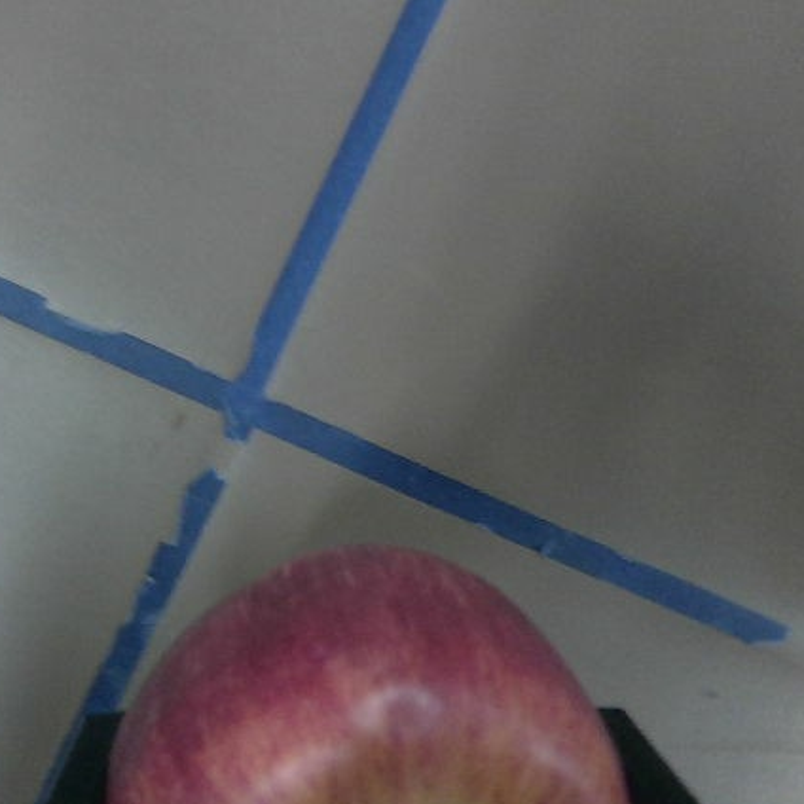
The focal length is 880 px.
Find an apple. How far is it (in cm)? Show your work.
Position in the image: (363, 717)
Edge pixels: (127, 712), (596, 712)
Span in the image = 596 − 127 = 469 px
Physical span ≈ 7.7 cm
Distance from the camera = focal length × physical span ÷ span in the image = 880 × 7.7 ÷ 469 = 14.4 cm
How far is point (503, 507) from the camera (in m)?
0.265
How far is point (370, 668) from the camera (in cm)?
14.6
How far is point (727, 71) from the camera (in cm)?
25.8
